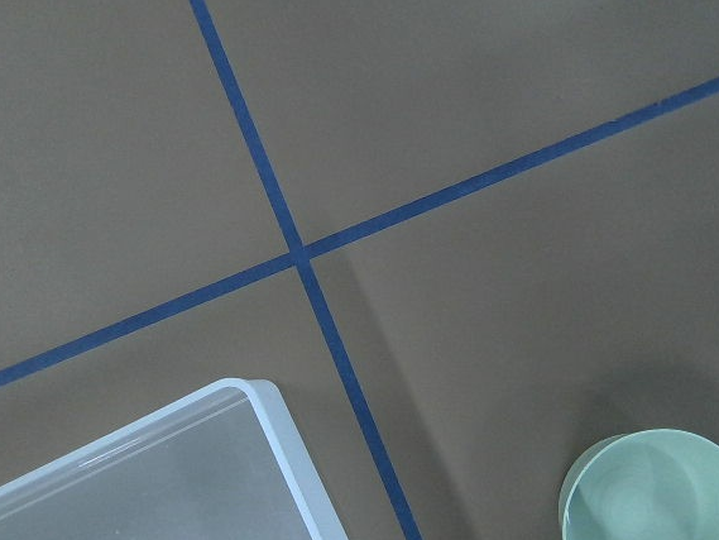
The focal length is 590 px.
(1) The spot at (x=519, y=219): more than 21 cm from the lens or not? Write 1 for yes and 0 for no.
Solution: 1
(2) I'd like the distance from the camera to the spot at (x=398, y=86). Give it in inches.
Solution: The spot at (x=398, y=86) sits about 15.9 in away.
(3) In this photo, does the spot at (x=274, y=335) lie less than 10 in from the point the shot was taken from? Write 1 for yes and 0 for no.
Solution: 0
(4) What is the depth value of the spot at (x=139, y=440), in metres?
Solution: About 0.383 m from the camera.
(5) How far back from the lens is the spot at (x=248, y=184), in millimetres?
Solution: Around 402 mm.
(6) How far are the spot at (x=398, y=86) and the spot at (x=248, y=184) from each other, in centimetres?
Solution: roughly 12.2 cm
